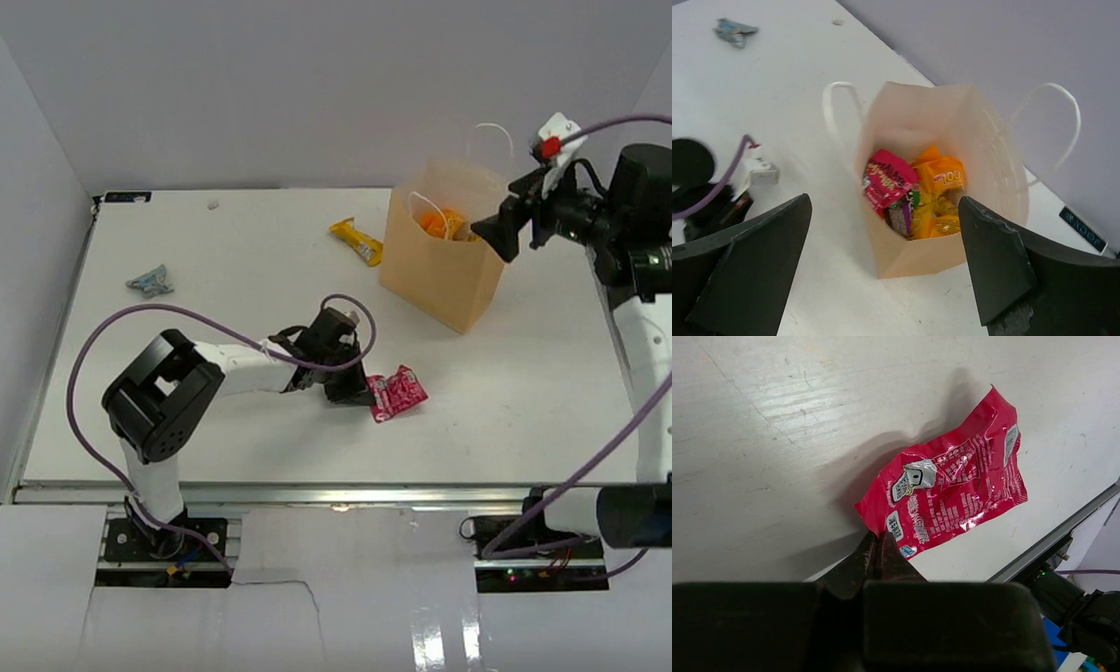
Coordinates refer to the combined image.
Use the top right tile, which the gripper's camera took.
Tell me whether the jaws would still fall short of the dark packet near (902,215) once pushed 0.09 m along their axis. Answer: Yes.
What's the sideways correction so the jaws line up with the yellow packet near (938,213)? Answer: Right: 0.069 m.
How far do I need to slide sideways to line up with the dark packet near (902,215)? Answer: Right: 0.014 m.
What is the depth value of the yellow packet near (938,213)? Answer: ~0.416 m.
